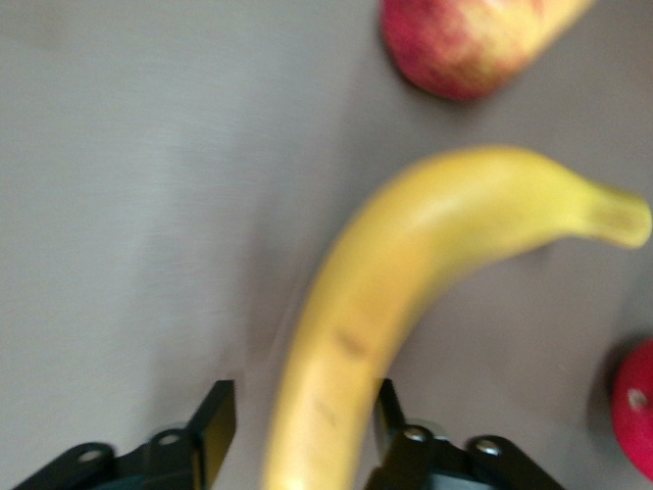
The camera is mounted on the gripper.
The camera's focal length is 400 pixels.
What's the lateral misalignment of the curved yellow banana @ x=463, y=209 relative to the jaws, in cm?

4.9 cm right

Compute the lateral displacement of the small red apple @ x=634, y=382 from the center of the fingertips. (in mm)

153 mm right

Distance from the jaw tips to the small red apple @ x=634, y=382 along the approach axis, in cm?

1.9 cm

